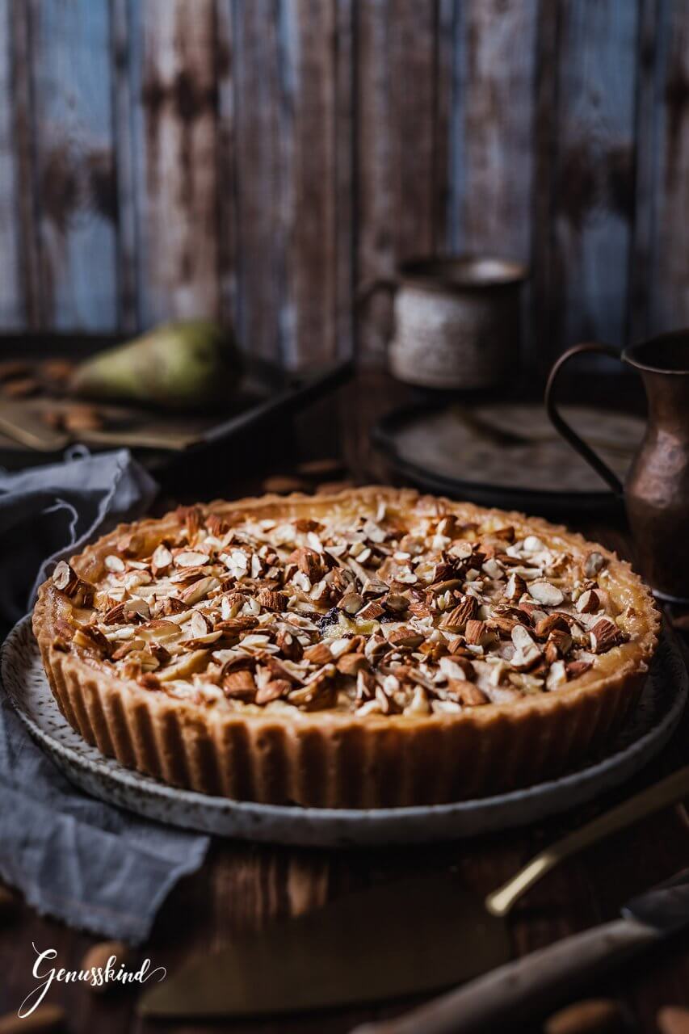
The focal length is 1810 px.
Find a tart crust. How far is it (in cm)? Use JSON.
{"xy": [333, 734], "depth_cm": 71.2}
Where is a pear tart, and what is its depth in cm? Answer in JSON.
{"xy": [343, 647], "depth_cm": 76.7}
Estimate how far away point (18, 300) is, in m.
1.446
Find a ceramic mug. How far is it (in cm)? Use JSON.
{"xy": [454, 320], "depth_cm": 118.9}
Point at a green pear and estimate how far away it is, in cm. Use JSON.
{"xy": [165, 367], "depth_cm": 116.4}
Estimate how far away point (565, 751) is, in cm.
73.4
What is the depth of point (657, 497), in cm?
87.1
